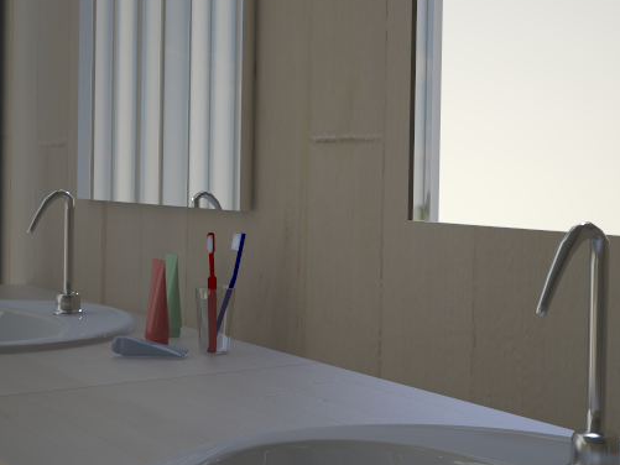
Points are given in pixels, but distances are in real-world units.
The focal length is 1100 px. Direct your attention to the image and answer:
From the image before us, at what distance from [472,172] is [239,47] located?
539 millimetres

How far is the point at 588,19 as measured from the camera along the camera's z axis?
112 centimetres

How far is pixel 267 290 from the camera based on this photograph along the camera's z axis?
1.66 m

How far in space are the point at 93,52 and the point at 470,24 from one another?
3.52ft

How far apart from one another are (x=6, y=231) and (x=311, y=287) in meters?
1.32

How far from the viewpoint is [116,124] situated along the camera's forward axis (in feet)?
6.74

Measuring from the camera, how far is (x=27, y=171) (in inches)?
99.6

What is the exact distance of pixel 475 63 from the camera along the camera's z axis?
1265mm

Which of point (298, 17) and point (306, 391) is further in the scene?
point (298, 17)

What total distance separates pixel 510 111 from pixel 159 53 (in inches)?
33.8

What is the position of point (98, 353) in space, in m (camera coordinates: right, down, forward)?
(-0.30, 0.17, 1.60)

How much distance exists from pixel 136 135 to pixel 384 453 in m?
1.09

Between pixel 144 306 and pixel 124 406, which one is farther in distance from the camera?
pixel 144 306

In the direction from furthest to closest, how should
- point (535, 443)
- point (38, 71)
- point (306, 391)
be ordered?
point (38, 71) > point (306, 391) > point (535, 443)

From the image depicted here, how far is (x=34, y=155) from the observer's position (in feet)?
8.18

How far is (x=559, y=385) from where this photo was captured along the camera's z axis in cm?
116

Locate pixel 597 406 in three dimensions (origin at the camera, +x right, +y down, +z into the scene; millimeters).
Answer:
(243, 147, 918)

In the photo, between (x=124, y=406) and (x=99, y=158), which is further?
(x=99, y=158)

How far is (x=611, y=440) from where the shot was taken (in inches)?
35.8

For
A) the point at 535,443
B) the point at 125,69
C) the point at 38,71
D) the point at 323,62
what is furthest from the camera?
the point at 38,71

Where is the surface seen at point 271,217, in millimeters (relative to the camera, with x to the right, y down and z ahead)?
(-57, -24, 1645)

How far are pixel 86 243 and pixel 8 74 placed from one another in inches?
24.3

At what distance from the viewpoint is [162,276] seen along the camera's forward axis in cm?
163
